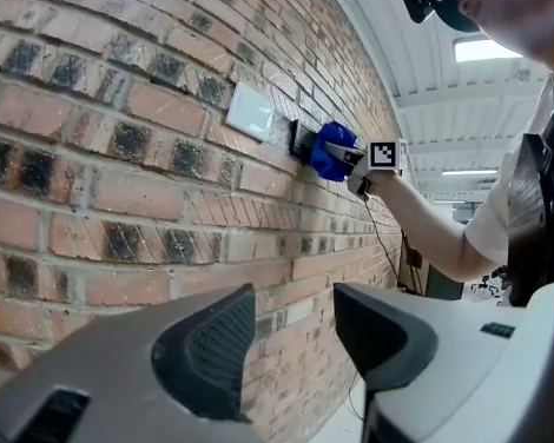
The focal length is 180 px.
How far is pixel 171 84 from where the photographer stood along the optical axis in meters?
0.191

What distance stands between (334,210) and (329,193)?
0.058m

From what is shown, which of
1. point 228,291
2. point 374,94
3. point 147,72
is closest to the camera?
point 228,291

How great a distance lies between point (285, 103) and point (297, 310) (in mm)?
509

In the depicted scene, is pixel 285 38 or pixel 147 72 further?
pixel 285 38

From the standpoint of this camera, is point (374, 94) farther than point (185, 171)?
Yes

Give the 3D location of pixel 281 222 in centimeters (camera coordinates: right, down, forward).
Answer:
(0.9, 0.1, 37.3)

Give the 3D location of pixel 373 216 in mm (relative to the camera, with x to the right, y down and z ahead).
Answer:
(493, -19, 842)

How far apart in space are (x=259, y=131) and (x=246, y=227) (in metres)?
0.180

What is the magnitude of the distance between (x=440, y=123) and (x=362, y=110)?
2.417 meters

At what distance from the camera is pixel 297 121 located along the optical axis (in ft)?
1.189

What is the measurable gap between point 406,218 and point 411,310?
0.353 metres

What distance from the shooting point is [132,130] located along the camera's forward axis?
0.173 metres

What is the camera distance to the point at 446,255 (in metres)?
0.284

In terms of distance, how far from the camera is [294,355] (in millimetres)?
455

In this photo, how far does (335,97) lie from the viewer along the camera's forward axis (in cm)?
50.4

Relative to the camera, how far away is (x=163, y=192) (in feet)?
0.702

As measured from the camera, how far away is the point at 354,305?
90 mm

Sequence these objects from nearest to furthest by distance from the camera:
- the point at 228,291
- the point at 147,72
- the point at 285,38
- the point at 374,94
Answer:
1. the point at 228,291
2. the point at 147,72
3. the point at 285,38
4. the point at 374,94

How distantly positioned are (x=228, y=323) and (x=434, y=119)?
10.444 ft

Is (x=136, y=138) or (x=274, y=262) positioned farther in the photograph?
(x=274, y=262)

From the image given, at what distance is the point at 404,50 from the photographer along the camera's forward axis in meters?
0.959

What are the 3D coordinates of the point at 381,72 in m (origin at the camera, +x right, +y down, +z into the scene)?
(0.858, -1.219, 1.020)
